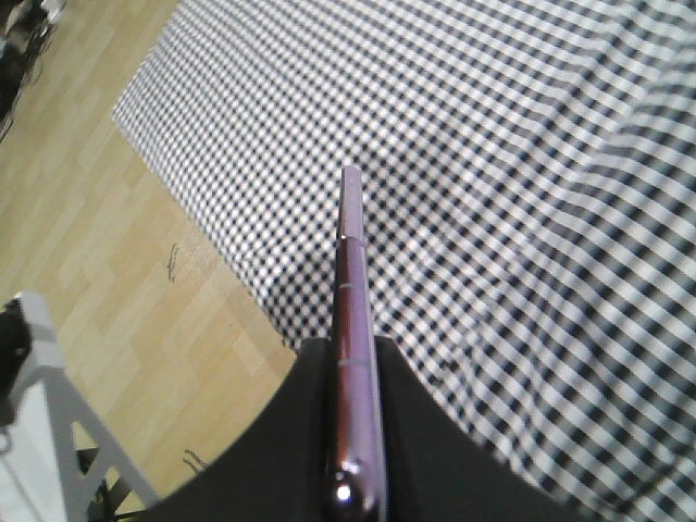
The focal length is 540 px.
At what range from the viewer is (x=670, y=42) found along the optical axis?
0.523 m

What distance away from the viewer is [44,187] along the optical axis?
96.82 inches

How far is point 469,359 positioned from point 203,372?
47.25 inches

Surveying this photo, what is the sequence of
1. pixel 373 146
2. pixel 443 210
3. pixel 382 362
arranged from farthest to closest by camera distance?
pixel 373 146 > pixel 443 210 > pixel 382 362

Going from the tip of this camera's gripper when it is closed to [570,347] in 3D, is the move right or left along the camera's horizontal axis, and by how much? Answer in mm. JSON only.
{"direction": "right", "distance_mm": 171}

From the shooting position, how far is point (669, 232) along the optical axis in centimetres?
40.7

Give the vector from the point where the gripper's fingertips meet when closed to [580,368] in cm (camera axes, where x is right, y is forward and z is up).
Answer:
(17.4, 29.4, -6.5)

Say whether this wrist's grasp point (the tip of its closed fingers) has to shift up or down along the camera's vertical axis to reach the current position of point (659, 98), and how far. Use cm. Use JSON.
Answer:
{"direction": "up", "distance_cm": 15.1}

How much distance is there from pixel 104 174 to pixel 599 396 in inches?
84.84

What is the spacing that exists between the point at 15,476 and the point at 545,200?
2.014ft

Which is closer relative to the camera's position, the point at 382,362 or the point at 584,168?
the point at 382,362

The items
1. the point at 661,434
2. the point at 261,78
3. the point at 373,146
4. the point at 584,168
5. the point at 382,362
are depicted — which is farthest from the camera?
the point at 261,78

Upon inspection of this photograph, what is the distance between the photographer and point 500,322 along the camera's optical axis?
47.9 centimetres

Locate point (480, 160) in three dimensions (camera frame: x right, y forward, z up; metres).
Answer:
(0.145, 0.610, 0.095)

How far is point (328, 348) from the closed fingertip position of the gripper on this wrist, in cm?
1.4

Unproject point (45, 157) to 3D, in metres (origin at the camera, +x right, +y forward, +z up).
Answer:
(-1.441, 2.552, 0.410)

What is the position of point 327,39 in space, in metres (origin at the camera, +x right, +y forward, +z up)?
(-0.036, 0.825, 0.312)

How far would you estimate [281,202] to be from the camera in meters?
0.791

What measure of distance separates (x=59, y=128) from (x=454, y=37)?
95.07 inches

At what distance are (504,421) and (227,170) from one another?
59.8 centimetres

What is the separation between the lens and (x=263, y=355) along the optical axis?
1441mm

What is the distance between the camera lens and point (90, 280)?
6.569 feet

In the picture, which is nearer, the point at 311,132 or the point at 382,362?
the point at 382,362

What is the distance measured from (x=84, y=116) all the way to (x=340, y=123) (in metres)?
2.095

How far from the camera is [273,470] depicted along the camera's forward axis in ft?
0.226

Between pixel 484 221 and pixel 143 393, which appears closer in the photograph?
pixel 484 221

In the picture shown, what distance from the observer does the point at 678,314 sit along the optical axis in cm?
39.0
